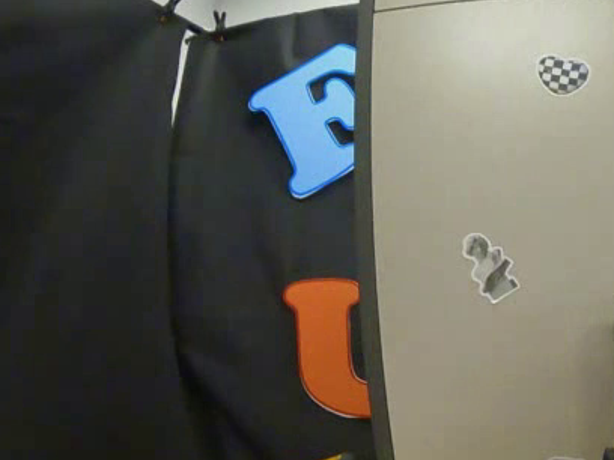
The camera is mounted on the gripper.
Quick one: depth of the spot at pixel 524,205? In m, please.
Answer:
0.390m
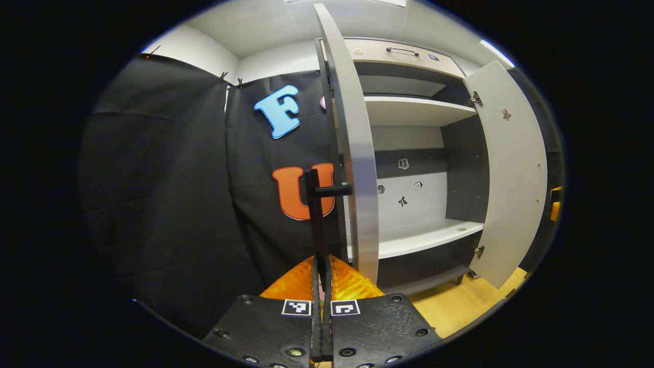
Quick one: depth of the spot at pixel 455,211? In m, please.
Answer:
0.494m
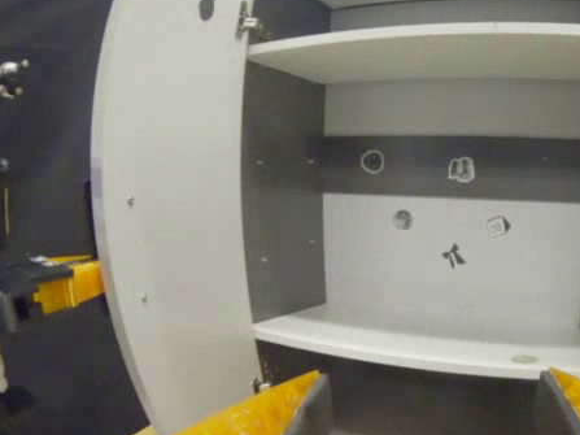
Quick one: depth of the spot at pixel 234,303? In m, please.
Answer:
0.538m
